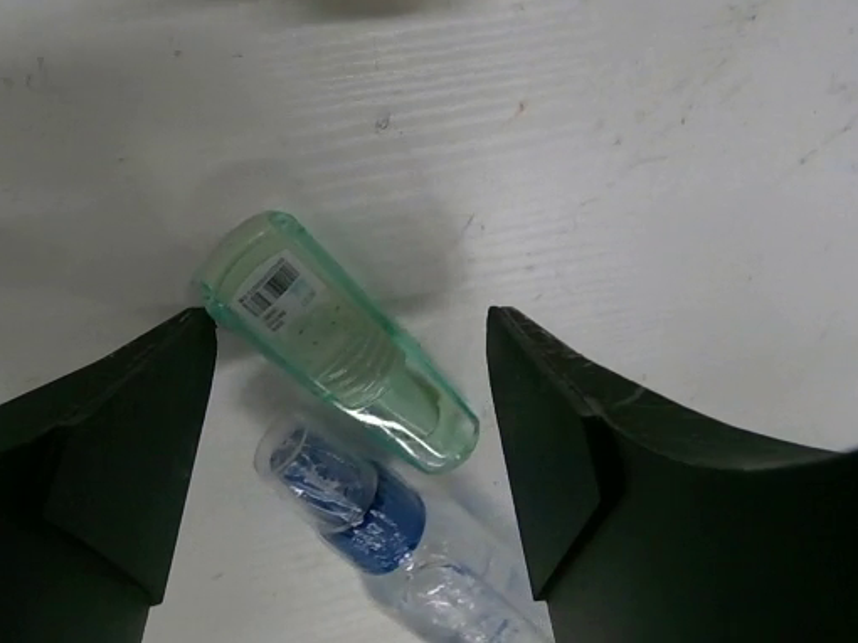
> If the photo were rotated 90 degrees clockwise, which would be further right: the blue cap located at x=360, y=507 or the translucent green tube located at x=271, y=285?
The translucent green tube.
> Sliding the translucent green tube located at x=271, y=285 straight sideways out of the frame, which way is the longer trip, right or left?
Right.
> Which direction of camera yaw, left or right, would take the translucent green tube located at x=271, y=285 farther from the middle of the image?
Right.
